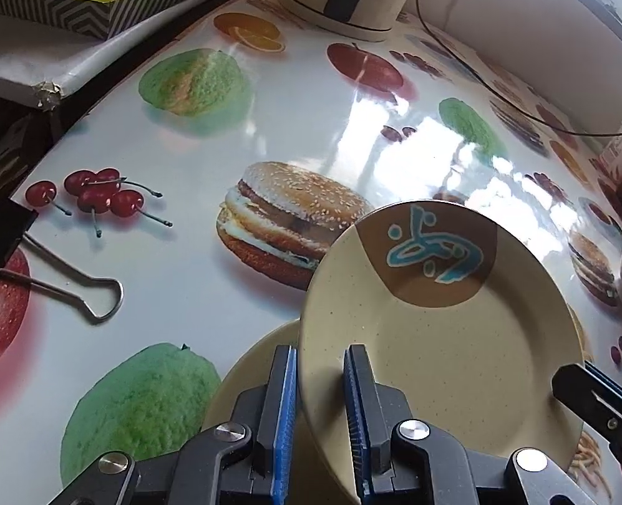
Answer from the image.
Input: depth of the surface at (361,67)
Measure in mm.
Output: 343 mm
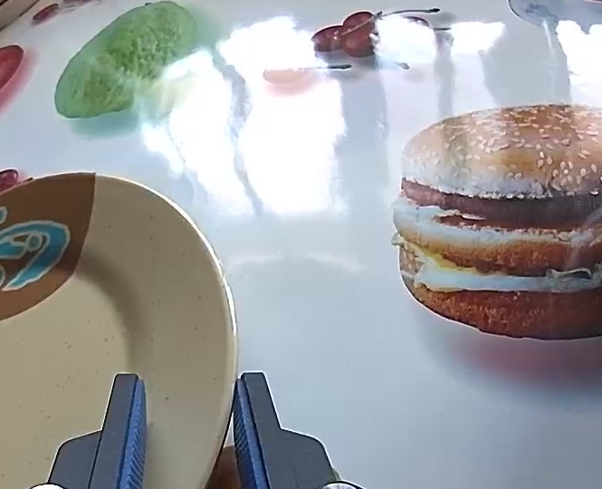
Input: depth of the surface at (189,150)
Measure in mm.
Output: 197 mm
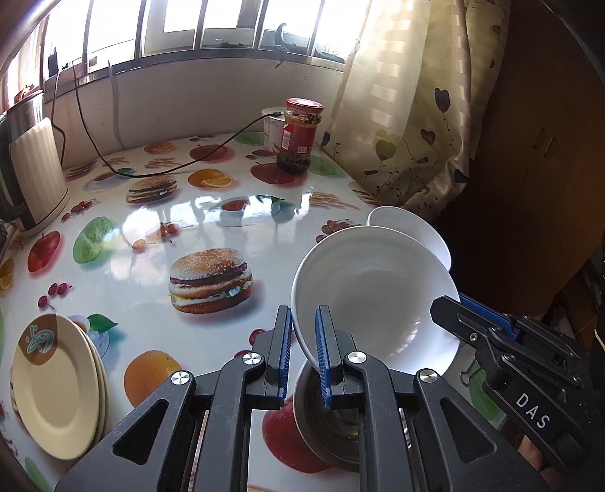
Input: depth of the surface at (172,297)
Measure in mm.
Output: 214 mm
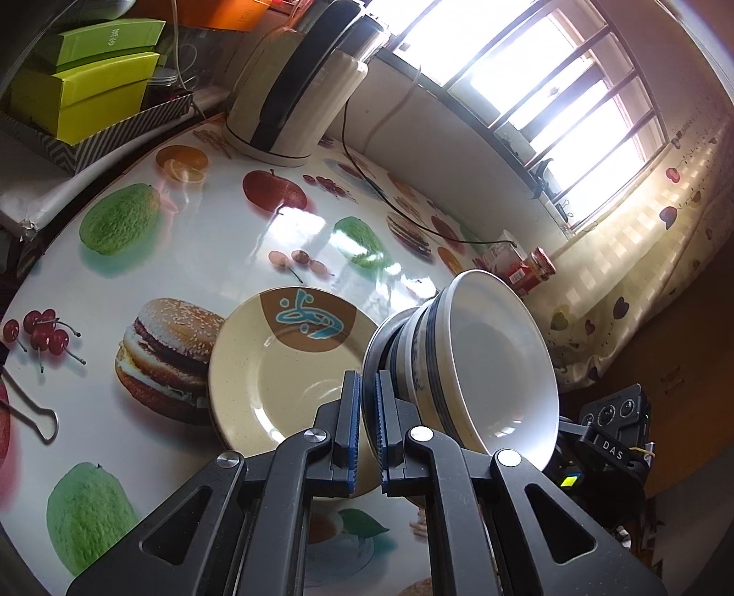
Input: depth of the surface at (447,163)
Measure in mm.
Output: 559 mm
